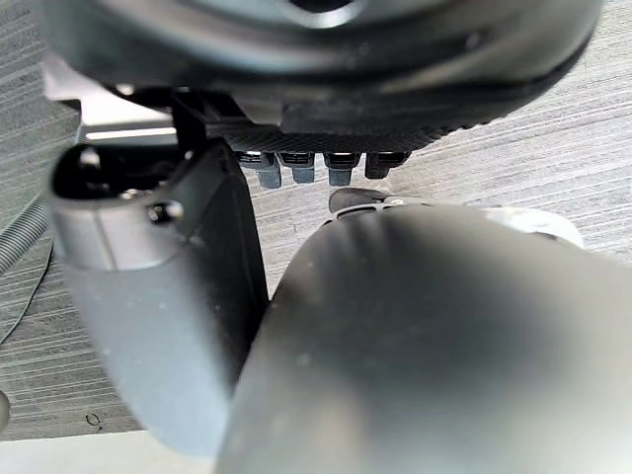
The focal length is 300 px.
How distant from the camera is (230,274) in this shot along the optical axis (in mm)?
63

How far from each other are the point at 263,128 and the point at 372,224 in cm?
4.8

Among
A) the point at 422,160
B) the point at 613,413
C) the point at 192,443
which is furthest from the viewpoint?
the point at 422,160

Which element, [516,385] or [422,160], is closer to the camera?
[516,385]

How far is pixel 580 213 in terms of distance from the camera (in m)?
0.578

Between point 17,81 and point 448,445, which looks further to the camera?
point 17,81

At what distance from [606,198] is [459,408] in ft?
2.461

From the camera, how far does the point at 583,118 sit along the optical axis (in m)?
0.544

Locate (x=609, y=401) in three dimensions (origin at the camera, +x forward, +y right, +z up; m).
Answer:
(0.045, 0.045, -0.025)

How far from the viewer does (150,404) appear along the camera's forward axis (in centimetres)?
6.0

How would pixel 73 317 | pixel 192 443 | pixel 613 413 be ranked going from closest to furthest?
pixel 613 413 < pixel 192 443 < pixel 73 317

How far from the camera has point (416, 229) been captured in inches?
3.66

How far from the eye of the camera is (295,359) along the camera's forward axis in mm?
63

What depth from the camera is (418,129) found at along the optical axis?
6.4 cm

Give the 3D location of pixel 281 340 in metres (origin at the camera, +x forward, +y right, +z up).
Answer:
(0.068, -0.009, -0.023)

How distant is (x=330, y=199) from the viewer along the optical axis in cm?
60.6

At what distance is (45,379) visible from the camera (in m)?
0.777

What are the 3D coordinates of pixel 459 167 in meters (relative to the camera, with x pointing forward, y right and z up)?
(0.577, 0.267, 0.144)

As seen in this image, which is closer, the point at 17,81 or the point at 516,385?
the point at 516,385

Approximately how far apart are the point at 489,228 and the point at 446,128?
45 millimetres

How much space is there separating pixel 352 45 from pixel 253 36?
0.046ft
